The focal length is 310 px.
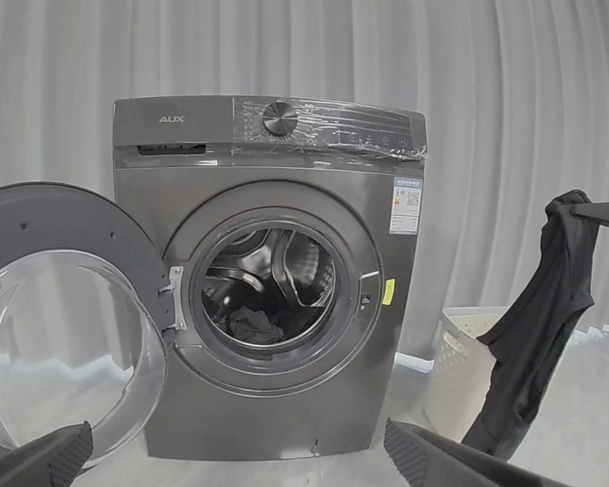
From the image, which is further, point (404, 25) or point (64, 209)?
point (404, 25)

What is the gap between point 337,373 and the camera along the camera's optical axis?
2.238 ft

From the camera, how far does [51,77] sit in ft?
2.329

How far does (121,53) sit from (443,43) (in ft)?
3.720

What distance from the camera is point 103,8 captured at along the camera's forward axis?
2.341 ft

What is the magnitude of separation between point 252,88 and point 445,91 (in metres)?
0.704

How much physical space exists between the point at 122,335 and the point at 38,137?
0.832 metres

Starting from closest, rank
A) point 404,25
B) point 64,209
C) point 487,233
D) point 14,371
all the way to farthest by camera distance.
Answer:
point 14,371, point 64,209, point 404,25, point 487,233

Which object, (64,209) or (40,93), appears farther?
(40,93)

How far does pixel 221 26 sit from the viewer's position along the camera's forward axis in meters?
0.865

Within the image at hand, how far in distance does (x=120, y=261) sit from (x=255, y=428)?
0.522m

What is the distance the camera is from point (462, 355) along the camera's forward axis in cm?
80.7

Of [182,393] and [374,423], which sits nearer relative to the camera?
[182,393]

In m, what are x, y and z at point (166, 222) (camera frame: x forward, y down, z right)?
(0.531, -0.042, -0.251)

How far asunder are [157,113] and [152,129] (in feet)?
0.099

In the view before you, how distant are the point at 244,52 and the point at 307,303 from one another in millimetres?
838

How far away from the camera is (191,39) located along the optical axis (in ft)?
2.941

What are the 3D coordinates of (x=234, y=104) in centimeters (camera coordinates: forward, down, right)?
(51.9, -25.0, -11.6)

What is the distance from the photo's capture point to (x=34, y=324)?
0.880ft

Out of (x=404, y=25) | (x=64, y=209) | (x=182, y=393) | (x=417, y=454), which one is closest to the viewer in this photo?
(x=417, y=454)

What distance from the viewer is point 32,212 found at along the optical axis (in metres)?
0.276

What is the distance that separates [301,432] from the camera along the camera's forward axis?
70.2cm

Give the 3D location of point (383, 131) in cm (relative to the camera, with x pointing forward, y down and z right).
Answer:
(59.0, -21.3, 15.5)
